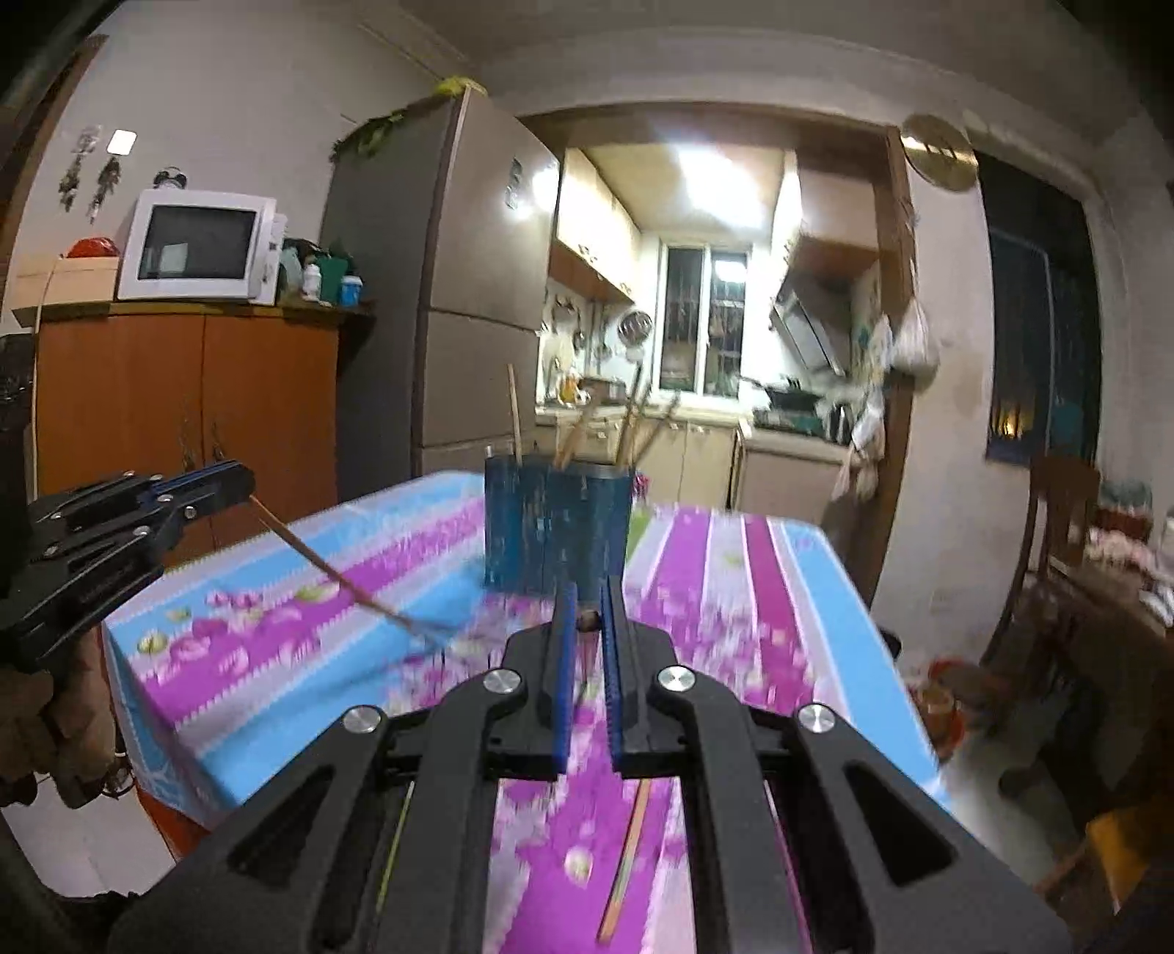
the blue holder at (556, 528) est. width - 6 inches
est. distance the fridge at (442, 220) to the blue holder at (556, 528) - 37 inches
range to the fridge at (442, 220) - 37 inches
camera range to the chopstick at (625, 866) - 6 inches
